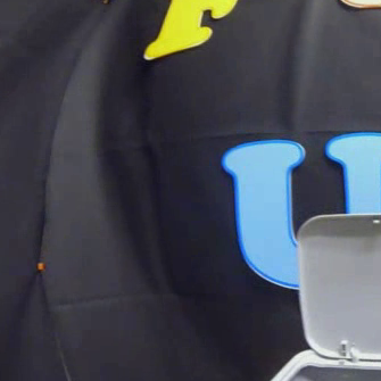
(1) Given 300 mm, is the spot at column 249, row 282 nearer the camera than that?
Solution: No.
(2) Given 390 mm, is the spot at column 102, row 341 nearer the camera than that?
Solution: No.
(3) Given 710 mm, is the spot at column 372, row 308 nearer the camera than that?
Solution: Yes.
